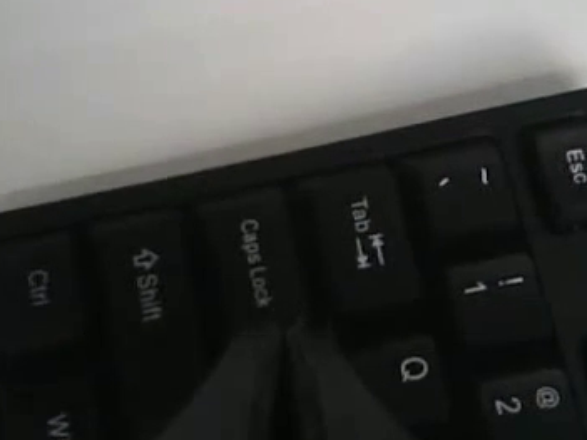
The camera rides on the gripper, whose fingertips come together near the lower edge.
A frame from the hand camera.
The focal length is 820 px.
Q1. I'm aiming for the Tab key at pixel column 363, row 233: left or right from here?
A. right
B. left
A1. A. right

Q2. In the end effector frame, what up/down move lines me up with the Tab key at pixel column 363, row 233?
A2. up 1.8 cm

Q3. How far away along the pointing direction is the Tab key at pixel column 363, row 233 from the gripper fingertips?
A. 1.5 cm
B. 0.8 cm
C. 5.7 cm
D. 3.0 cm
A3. D. 3.0 cm

